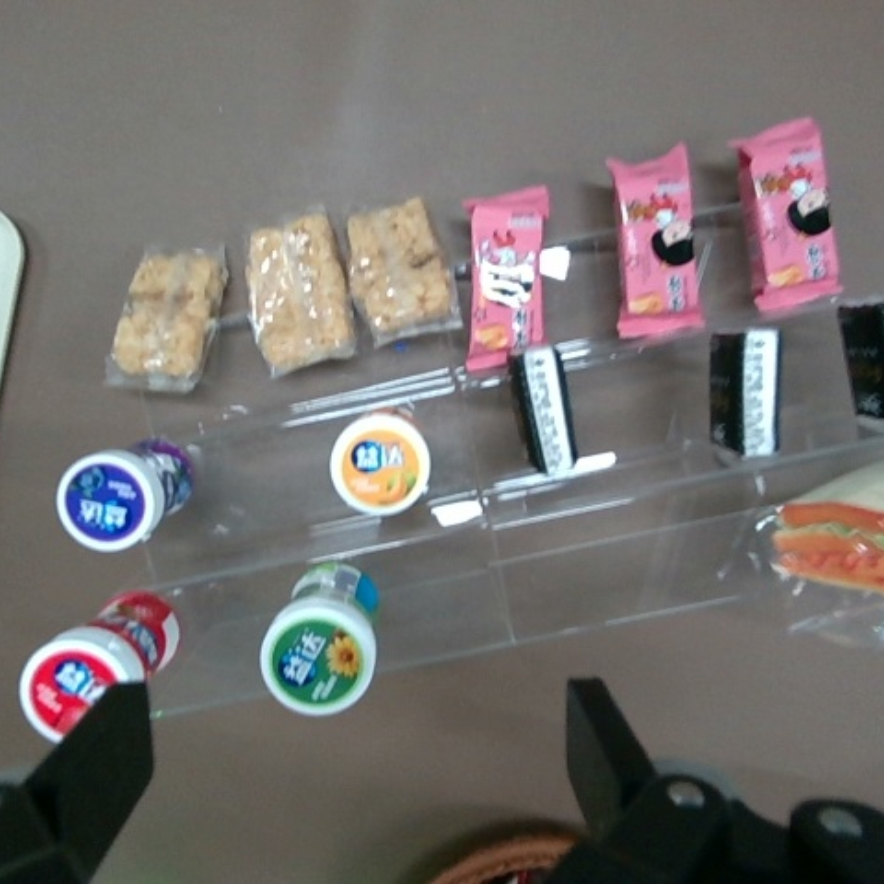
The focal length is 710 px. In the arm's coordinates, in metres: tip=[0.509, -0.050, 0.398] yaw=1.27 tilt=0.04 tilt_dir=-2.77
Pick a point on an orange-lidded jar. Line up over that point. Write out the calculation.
Orange-lidded jar: at (382, 461)
Where the gripper would land: (405, 499)
Error right in the picture ≈ -0.013 m
Error up in the picture ≈ 0.021 m
Picture right, in the arm's axes = (cos(yaw), sin(yaw)) = (cos(1.27), sin(1.27)) = (0.296, 0.955)
Picture up, in the arm's axes = (-sin(yaw), cos(yaw)) = (-0.955, 0.296)
Move = error right × picture right + error up × picture up = -0.013 × (0.296, 0.955) + 0.021 × (-0.955, 0.296) = (-0.024, -0.006) m
New position = tip + move = (0.509, -0.050) + (-0.024, -0.006) = (0.485, -0.056) m
Length of the move = √((-0.024)² + (-0.006)²) = 0.025 m
Lined up before moving (within 0.02 m)? 0.025 ≥ 0.02, so no
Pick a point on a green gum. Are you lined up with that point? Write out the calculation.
Green gum: at (315, 662)
Where the gripper would land: (405, 499)
Error right in the picture ≈ -0.042 m
Error up in the picture ≈ -0.067 m
Picture right, in the arm's axes = (cos(yaw), sin(yaw)) = (cos(1.27), sin(1.27)) = (0.296, 0.955)
Picture up, in the arm's axes = (-sin(yaw), cos(yaw)) = (-0.955, 0.296)
Move = error right × picture right + error up × picture up = -0.042 × (0.296, 0.955) + (-0.067) × (-0.955, 0.296) = (0.052, -0.060) m
New position = tip + move = (0.509, -0.050) + (0.052, -0.060) = (0.561, -0.110) m
Length of the move = √(0.052² + (-0.060)²) = 0.079 m
Lined up (within 0.02 m)? 0.079 ≥ 0.02, so no
